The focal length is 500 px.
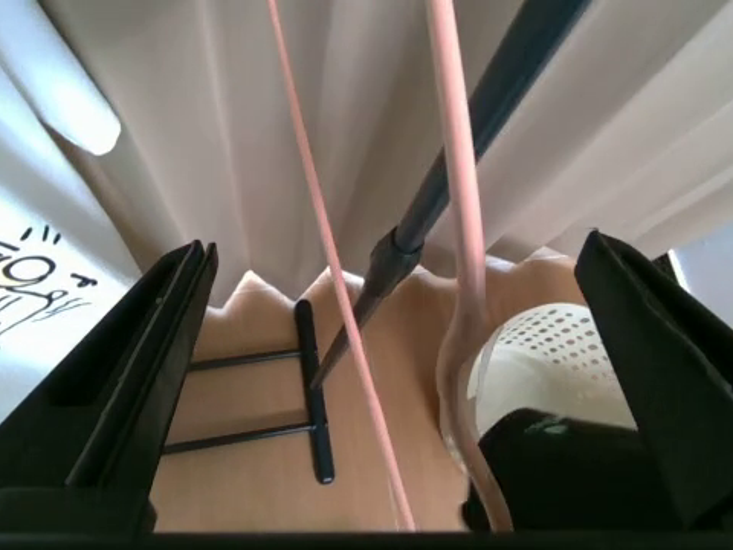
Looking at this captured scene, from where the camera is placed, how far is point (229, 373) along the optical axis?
1.115 meters

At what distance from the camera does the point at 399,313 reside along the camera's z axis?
1248 mm

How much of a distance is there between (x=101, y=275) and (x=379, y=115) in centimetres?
38.9

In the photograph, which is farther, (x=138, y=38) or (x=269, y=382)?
(x=269, y=382)

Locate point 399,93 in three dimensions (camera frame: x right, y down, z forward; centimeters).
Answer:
(4.1, -22.4, 61.7)

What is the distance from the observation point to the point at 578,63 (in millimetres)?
579

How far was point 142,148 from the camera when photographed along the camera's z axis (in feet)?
1.661

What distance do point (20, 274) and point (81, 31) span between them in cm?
19.6

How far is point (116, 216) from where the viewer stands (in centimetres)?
62.7

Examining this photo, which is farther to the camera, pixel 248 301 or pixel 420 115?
pixel 248 301

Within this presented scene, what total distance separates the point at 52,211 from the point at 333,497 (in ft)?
2.853

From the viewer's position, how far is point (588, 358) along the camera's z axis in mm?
1083

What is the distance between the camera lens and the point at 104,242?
50.9 cm

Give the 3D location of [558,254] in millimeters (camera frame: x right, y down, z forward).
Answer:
(517, -57, 1350)

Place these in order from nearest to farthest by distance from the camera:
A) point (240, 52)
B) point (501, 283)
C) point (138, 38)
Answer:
point (138, 38) → point (240, 52) → point (501, 283)

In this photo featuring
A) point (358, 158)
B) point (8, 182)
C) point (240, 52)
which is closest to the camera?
point (8, 182)

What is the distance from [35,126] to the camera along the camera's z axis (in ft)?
1.290

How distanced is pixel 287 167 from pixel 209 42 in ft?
0.731

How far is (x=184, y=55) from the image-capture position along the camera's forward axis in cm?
44.3

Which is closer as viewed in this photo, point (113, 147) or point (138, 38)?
point (138, 38)

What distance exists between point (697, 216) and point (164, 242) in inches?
44.71

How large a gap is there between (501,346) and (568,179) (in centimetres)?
47.8

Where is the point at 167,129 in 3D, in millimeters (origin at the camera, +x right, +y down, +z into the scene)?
(-205, -151, 512)
